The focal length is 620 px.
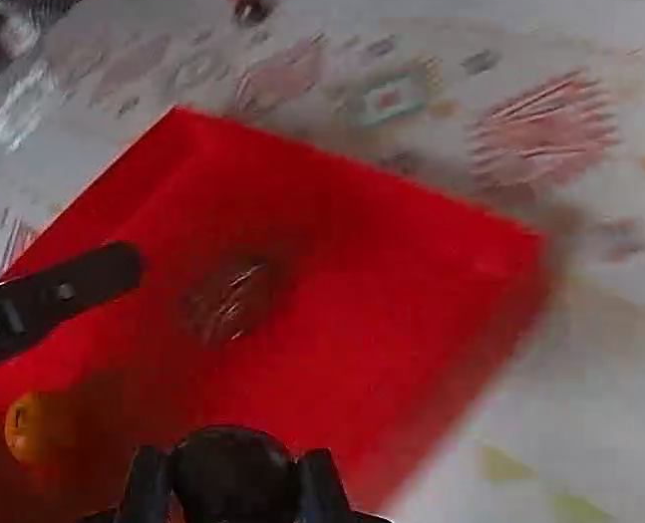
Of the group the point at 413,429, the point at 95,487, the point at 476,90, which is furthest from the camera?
the point at 476,90

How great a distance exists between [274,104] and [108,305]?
157 millimetres

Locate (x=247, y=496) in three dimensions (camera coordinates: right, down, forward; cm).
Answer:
(-1.3, 4.2, 10.3)

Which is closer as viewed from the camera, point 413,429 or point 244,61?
point 413,429

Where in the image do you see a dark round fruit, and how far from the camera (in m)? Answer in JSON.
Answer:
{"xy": [236, 505], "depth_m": 0.102}

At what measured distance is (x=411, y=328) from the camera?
0.224 m

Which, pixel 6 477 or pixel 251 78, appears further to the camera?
pixel 251 78

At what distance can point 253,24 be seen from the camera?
448 mm

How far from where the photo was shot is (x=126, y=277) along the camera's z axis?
209mm

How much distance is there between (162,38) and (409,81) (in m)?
0.276

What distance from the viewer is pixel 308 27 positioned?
412mm

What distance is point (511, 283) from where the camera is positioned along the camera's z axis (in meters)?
0.178

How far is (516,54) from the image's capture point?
0.309 metres

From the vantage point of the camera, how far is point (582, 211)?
232mm

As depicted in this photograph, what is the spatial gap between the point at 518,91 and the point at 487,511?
0.669 ft

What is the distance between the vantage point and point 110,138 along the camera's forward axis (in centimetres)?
41.8

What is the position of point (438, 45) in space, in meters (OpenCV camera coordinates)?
(0.070, -0.126, 0.340)

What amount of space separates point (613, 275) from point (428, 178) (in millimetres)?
98
